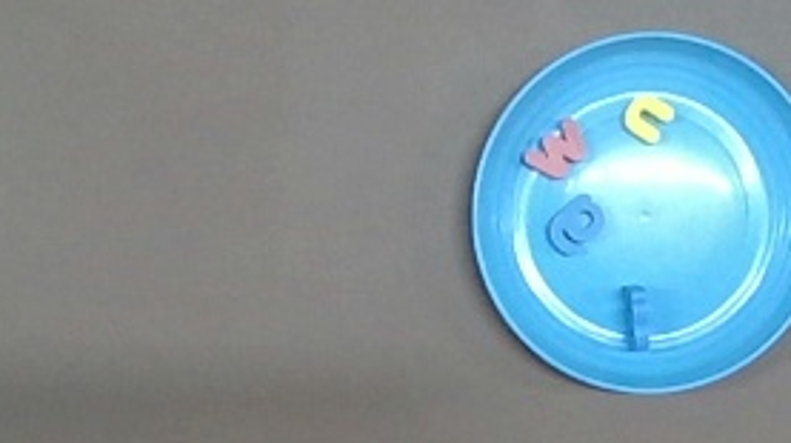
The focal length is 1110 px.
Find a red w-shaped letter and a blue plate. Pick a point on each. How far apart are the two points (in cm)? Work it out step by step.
Red w-shaped letter: pixel (566, 144), depth ≈ 61.9 cm
Blue plate: pixel (649, 181), depth ≈ 62.5 cm
Gap across the image ≈ 5.1 cm
Depth gap = 62.5 − 61.9 = 0.6 cm
Straight-line distance = √(gap across the image² + depth gap²) = √(5.1² + 0.6²) = 5.1 cm
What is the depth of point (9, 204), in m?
0.634
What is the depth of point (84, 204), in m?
0.633
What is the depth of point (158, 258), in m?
0.637
